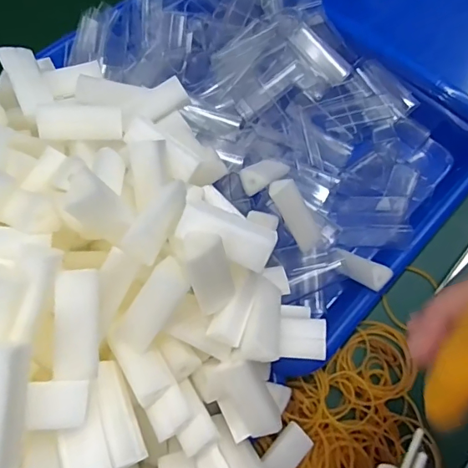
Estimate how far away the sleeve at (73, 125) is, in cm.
26.7
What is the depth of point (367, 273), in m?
0.309
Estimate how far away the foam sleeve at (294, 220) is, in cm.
29.3
